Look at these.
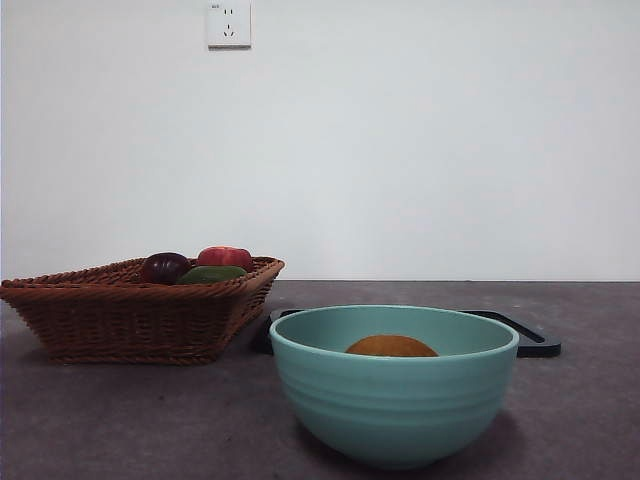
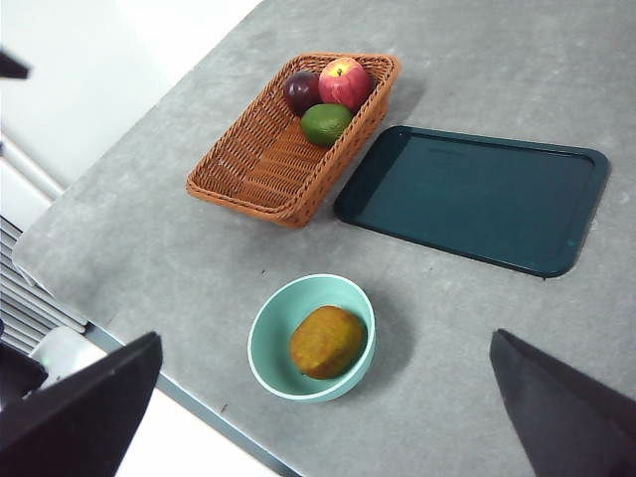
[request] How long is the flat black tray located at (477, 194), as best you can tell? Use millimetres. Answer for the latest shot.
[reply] 271
